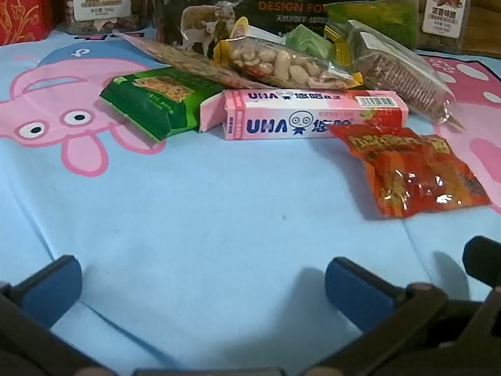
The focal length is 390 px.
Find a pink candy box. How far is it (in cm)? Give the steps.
Position in the image: (314, 115)
Edge pixels: (315, 91), (316, 138)
Size in pixels = √((316 - 315)² + (138 - 91)²) = 47 px
Physical size ≈ 2.8 cm
Distance from the camera = focal length × physical size / size in pixels = 390 × 2.8 / 47 = 23.2 cm
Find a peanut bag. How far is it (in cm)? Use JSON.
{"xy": [288, 63], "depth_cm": 22.1}
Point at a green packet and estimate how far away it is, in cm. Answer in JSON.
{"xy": [157, 105], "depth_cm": 21.1}
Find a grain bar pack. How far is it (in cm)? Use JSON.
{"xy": [403, 73], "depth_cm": 23.0}
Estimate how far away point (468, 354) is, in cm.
5.4
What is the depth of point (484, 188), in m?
0.19
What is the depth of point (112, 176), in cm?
19.1
